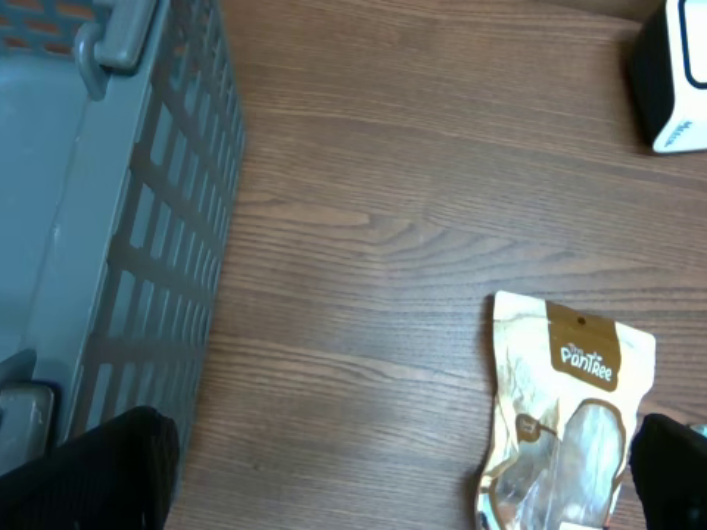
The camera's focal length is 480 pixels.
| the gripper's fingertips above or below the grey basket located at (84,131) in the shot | below |
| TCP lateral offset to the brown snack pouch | right by 5.4 inches |
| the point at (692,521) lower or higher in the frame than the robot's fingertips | lower |
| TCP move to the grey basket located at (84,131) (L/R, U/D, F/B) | left by 4.1 inches; up by 1.7 inches; forward by 3.6 inches |
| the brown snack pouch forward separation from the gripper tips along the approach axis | 9.1 inches |
